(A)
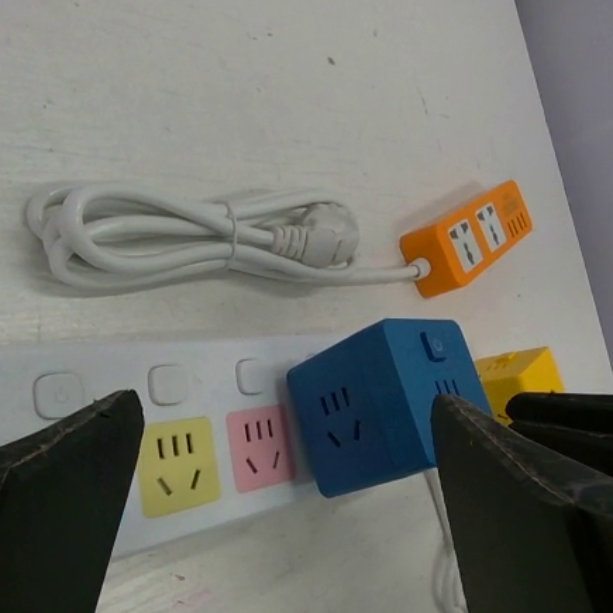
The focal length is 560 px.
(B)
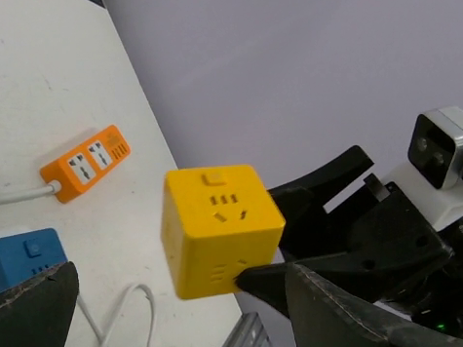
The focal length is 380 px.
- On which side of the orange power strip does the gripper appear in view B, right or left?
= right
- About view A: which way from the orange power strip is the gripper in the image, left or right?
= left
